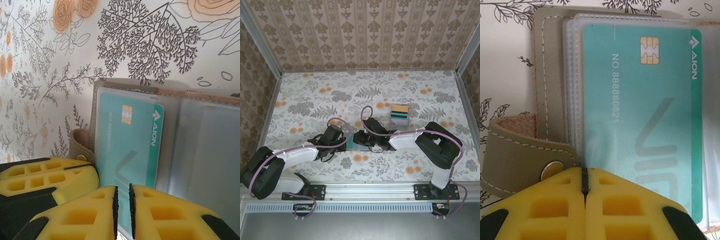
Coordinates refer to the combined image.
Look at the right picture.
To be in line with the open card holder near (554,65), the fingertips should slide 1.2 cm to the left.
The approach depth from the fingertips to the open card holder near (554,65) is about 2.2 cm.
